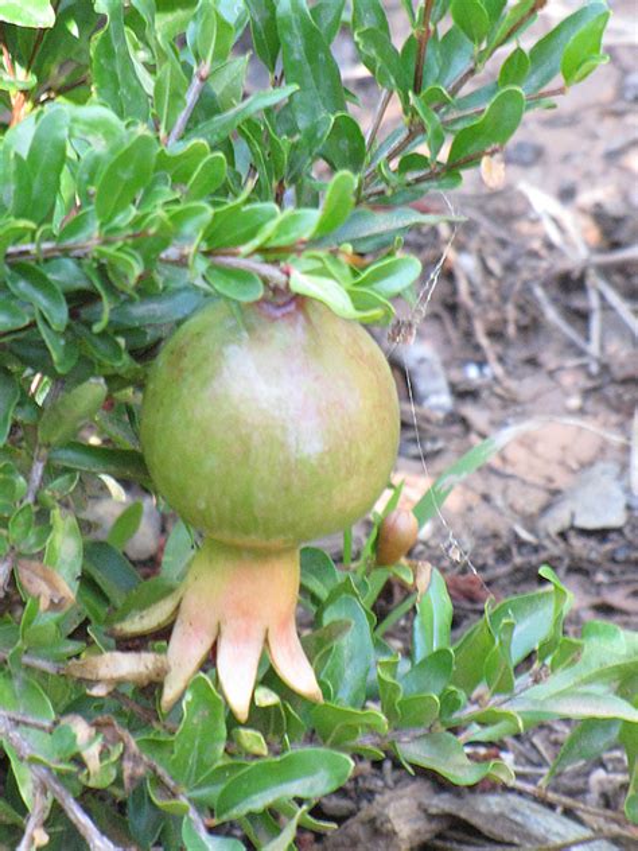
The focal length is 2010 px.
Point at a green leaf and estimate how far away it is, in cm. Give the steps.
Location: (283, 781)
Endpoints: (217, 801), (350, 760)
Size in the image = √((350 − 217)² + (801 − 760)²) = 139 px
Physical size ≈ 2.5 cm
Distance from the camera = focal length × physical size ÷ size in the image = 2010 × 2.5 ÷ 139 = 36.2 cm
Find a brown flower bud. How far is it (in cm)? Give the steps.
Location: (396, 536)
Endpoints: (381, 564), (408, 512)
Size in the image = √((408 − 381)² + (564 − 512)²) = 59 px
Physical size ≈ 1.2 cm
Distance from the camera = focal length × physical size ÷ size in the image = 2010 × 1.2 ÷ 59 = 40.9 cm
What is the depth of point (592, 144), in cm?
77.6
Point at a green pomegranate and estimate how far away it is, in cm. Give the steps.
Location: (260, 475)
Endpoints: (236, 714), (292, 298)
Size in the image = √((292 − 236)² + (714 − 298)²) = 420 px
Physical size ≈ 7.1 cm
Distance from the camera = focal length × physical size ÷ size in the image = 2010 × 7.1 ÷ 420 = 34.0 cm
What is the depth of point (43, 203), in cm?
34.2
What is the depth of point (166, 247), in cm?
33.2
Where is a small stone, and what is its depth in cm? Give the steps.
Location: (590, 502)
Endpoints: (541, 531), (621, 484)
Size in the image = √((621 − 541)² + (531 − 484)²) = 93 px
Physical size ≈ 2.8 cm
Distance from the camera = focal length × physical size ÷ size in the image = 2010 × 2.8 ÷ 93 = 60.5 cm
